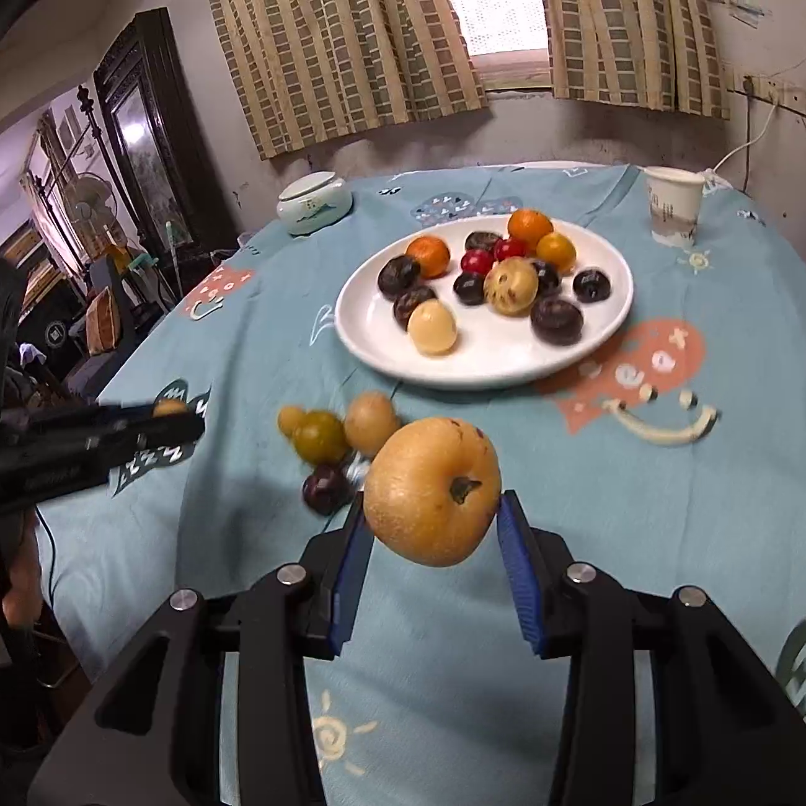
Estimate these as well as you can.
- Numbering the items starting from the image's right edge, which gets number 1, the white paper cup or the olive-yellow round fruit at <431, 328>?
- the white paper cup
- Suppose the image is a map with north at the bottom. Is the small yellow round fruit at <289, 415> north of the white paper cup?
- yes
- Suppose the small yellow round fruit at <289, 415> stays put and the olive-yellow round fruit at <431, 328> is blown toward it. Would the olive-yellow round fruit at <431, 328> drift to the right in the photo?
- no
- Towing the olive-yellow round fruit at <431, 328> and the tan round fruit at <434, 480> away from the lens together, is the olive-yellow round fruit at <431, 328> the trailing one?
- no
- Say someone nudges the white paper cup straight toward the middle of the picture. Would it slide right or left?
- left
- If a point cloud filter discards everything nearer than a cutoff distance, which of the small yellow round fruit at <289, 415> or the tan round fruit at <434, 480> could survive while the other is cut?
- the small yellow round fruit
